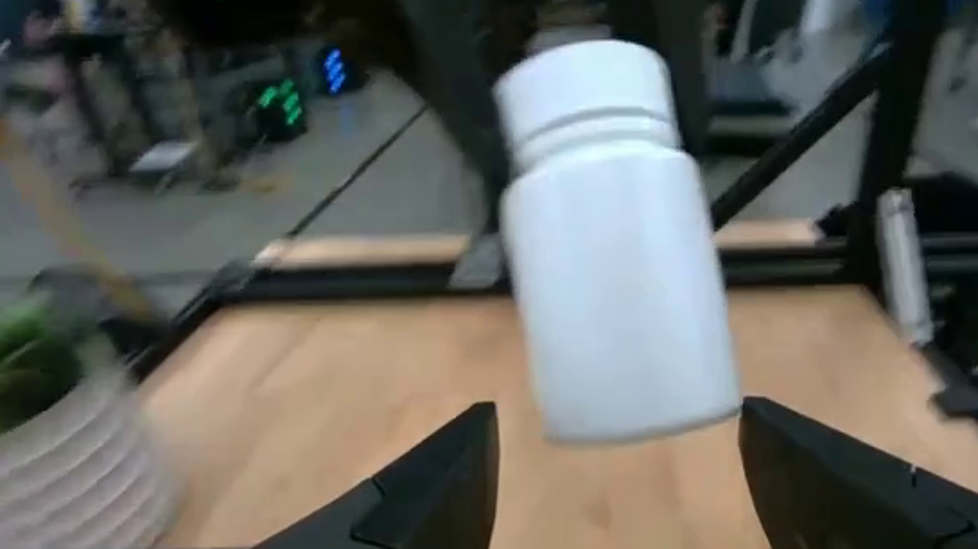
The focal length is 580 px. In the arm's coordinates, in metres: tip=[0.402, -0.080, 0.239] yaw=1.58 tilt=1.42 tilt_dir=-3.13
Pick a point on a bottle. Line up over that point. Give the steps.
Bottle: pixel (619, 241)
Going straight down, the gripper lands at: (614, 418)
Offset right in the image: about 0.001 m
Offset up in the image: about 0.005 m
Image right, in the arm's axes = (cos(yaw), sin(yaw)) = (cos(1.58), sin(1.58)) = (-0.009, 1.000)
Image up, in the arm's axes = (-sin(yaw), cos(yaw)) = (-1.000, -0.009)
Move = offset right * image right + offset up * image up = 0.001 * (-0.009, 1.000) + 0.005 * (-1.000, -0.009) = (-0.005, 0.001) m
Target = tip + move = (0.402, -0.080) + (-0.005, 0.001) = (0.397, -0.079) m
Distance to move = sqrt((-0.005)^2 + 0.001^2) = 0.005 m
Lined up already (within 0.02 m)? 0.005 < 0.02, so yes
